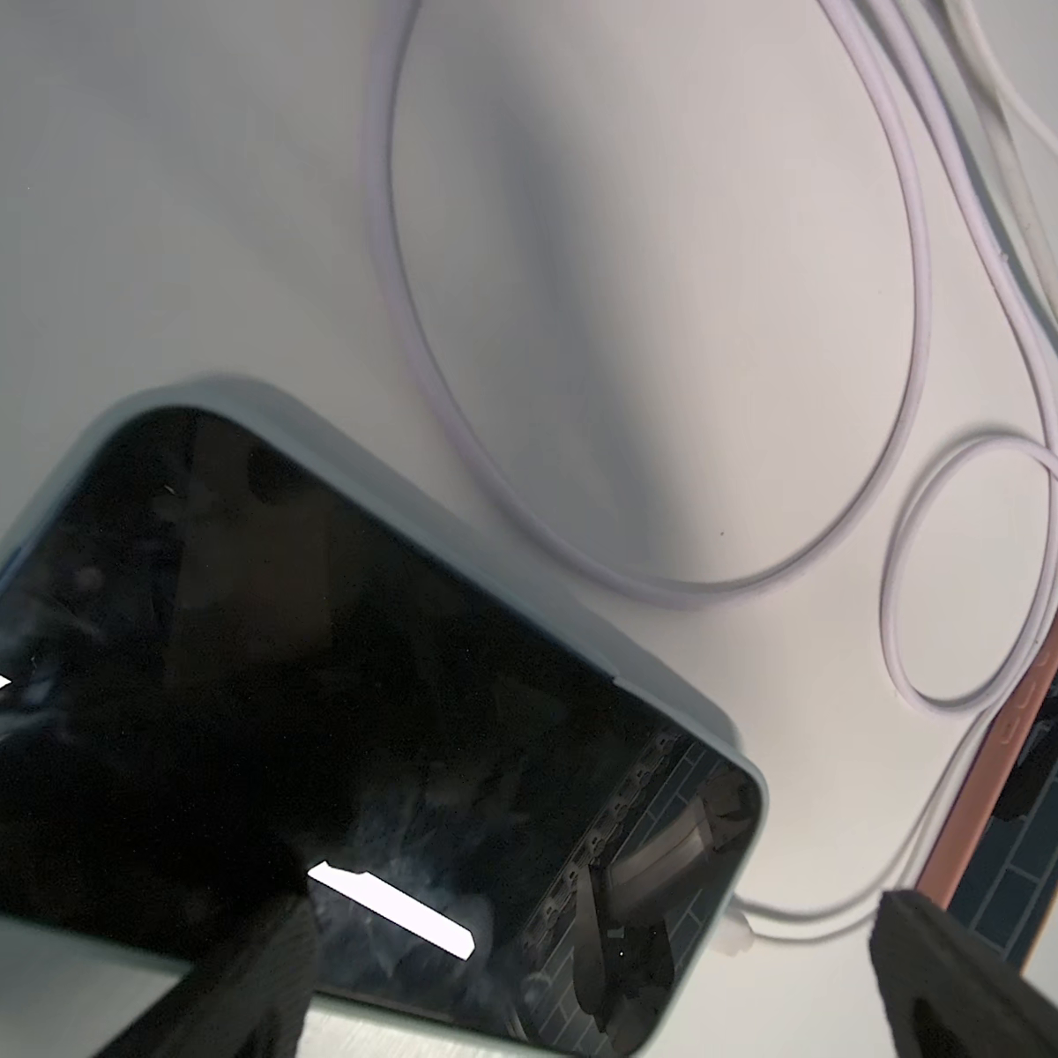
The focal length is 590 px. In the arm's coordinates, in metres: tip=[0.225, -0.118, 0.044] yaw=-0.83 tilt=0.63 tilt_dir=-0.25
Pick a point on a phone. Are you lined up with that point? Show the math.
Phone: pixel (228, 703)
Where the gripper would land, going straight down: (530, 805)
Error right in the picture ≈ -0.048 m
Error up in the picture ≈ 0.029 m
Picture right, in the arm's axes = (cos(yaw), sin(yaw)) = (cos(-0.83), sin(-0.83)) = (0.675, -0.738)
Picture up, in the arm's axes = (-sin(yaw), cos(yaw)) = (0.738, 0.675)
Move = error right · picture right + error up · picture up = -0.048 · (0.675, -0.738) + 0.029 · (0.738, 0.675) = (-0.011, 0.055) m
New position = tip + move = (0.225, -0.118) + (-0.011, 0.055) = (0.214, -0.063) m
Distance to move = √((-0.011)² + 0.055²) = 0.056 m
Lined up (within 0.02 m)? 0.056 ≥ 0.02, so no
